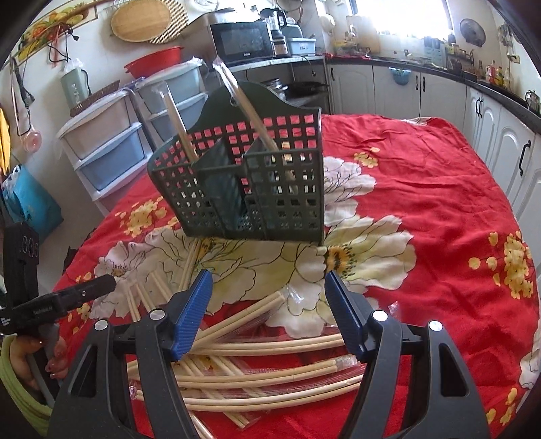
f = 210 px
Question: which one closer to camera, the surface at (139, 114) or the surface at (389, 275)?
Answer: The surface at (389, 275).

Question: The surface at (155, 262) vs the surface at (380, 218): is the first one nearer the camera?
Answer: No.

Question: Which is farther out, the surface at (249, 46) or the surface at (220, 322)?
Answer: The surface at (249, 46).

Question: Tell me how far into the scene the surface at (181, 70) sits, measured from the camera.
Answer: Approx. 66.1 cm.

